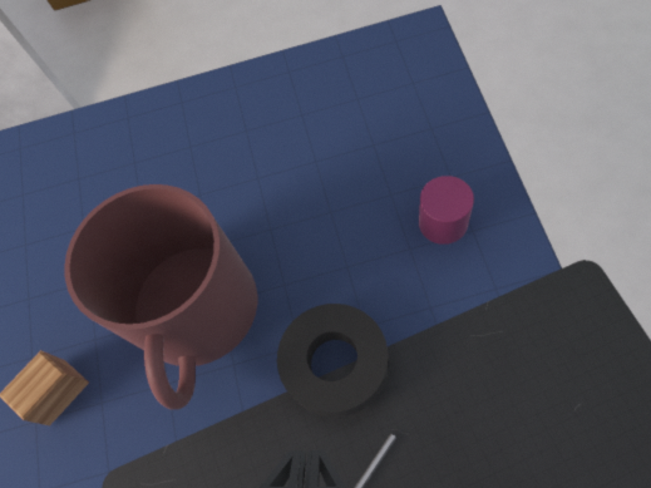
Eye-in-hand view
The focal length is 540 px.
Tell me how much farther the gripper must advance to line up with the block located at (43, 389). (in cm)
15.2 cm
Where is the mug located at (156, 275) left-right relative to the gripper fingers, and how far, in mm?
left 119 mm
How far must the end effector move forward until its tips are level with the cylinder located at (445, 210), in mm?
190 mm
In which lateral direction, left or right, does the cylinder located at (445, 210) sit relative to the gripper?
right
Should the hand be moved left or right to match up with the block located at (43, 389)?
left
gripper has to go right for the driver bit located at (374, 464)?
yes
